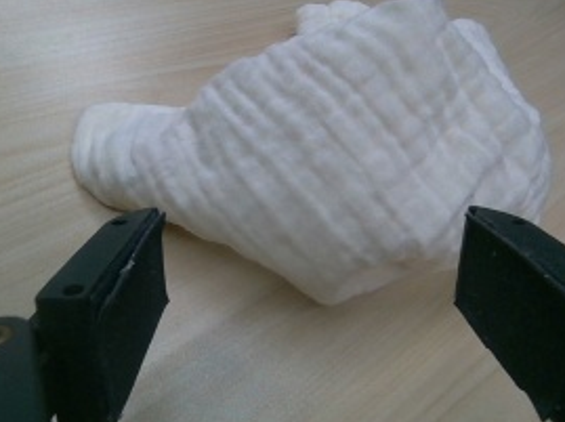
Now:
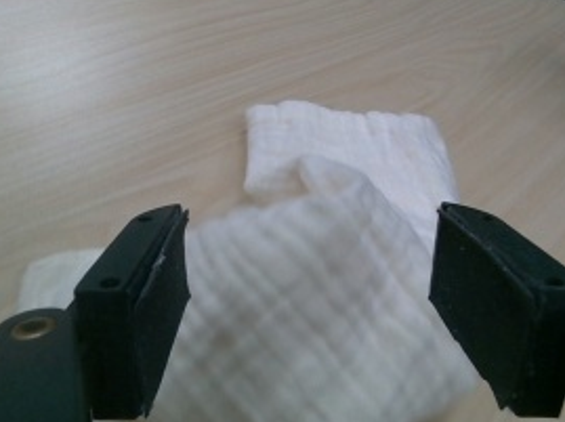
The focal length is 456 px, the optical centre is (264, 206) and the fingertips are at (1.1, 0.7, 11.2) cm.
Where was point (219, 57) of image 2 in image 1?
out of view
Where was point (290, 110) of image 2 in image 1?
[342, 7]
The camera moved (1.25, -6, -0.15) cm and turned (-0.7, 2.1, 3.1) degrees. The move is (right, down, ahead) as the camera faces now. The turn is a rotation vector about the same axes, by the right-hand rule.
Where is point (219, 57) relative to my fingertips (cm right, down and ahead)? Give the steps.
Match in image 1: out of view, so can't triangulate
Depth by eye ≈ 30.5 cm
Right of the camera = (x − centre x) × depth ÷ focal length = (219 − 264) × 30.5 ÷ 456 = -3.0 cm
Down from the camera = (y − centre y) × depth ÷ focal length = (57 − 206) × 30.5 ÷ 456 = -10.0 cm
From the fingertips = (right, down, depth) − fingertips = (-3.0, -10.0, 30.5) − (1.1, 0.7, 11.2) = (-4.1, -10.7, 19.3) cm
Is that point where the fingertips would close? no
